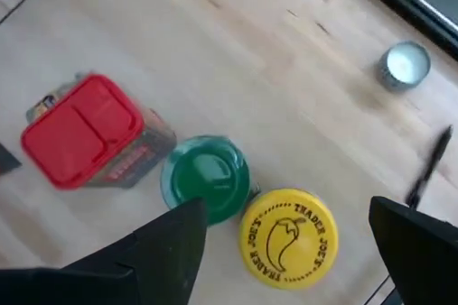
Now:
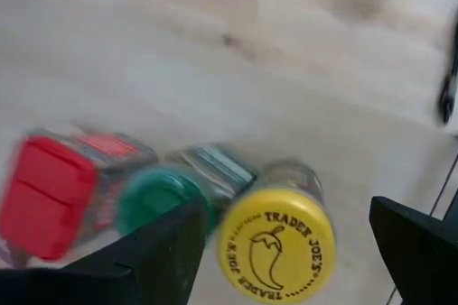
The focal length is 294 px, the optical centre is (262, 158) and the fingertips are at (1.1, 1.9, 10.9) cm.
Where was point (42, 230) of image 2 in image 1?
[69, 153]
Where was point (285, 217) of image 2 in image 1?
[310, 212]
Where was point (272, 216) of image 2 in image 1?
[300, 208]
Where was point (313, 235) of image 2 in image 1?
[325, 235]
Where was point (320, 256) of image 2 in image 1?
[324, 254]
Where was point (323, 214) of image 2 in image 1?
[335, 223]
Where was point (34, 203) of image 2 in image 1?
[75, 130]
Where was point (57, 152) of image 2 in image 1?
[119, 97]
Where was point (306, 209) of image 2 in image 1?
[326, 213]
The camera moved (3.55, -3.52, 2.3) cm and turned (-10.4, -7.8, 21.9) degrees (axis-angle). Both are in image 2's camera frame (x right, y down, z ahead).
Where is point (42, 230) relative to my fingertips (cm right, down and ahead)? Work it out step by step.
Match in image 1: (69, 153)
Lens distortion: small
Corrected for the turn = (69, 153) rotated by (10.4, 7.8, -21.9) degrees = (123, 163)
Shift in x = 123 − 42 = 81 px
Pixels from centre = 123 − 262 = -139 px
Depth = (focal length × move right − pixels from centre × move ahead) / shift = (294 × 3.55 − (-139) × 2.3) / 81 = (1043.7 − (-319.7)) / 81 = 1363.4 / 81 = 16.8 cm
Right of the camera ≈ -12.8 cm
Down from the camera ≈ 4.2 cm
Offset = (right, down, depth) − fingertips = (-12.8, 4.2, 16.8) − (1.1, 1.9, 10.9) = (-13.9, 2.3, 5.9) cm
Would closing now pinch that exact spot? no
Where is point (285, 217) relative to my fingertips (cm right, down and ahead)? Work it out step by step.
Match in image 1: (310, 212)
Lens distortion: small
Corrected for the turn = (310, 212) rotated by (10.4, 7.8, -21.9) degrees = (358, 130)
Shift in y = 130 − 217 = -87 px
Pixels from centre = 130 − 158 = -28 px
Depth = (focal length × move down − pixels from centre × move ahead) / shift = (294 × (-3.52) − (-28) × 2.3) / (-87) = (-1034.88 − (-64.4)) / (-87) = -970.48 / (-87) = 11.2 cm
Right of the camera = (x − centre x) × depth / focal length = (285 − 262) × 11.2 / 294 = 0.9 cm
Down from the camera = (y − centre y) × depth / focal length = (217 − 158) × 11.2 / 294 = 2.2 cm
Offset = (right, down, depth) − fingertips = (0.9, 2.2, 11.2) − (1.1, 1.9, 10.9) = (-0.2, 0.3, 0.3) cm
Would closing now pinch that exact spot? yes
